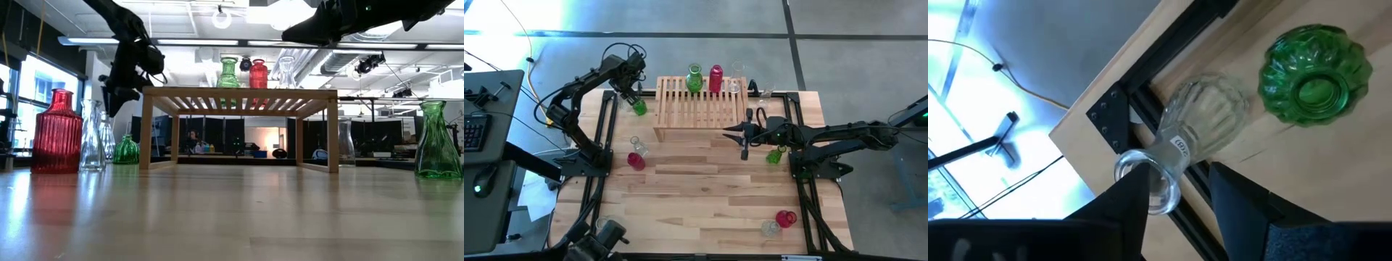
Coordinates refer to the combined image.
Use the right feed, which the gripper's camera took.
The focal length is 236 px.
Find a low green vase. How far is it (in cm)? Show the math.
Pixel: (1312, 72)
Endpoints: (1275, 41), (1347, 110)
Size in pixels = √((1347 − 1275)² + (110 − 41)²) = 100 px
Actual size ≈ 6.0 cm
Depth = focal length × actual size ÷ size in pixels = 236 × 6.0 ÷ 100 = 14.2 cm
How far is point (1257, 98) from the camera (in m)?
0.207
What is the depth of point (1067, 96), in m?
1.482
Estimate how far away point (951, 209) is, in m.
2.386
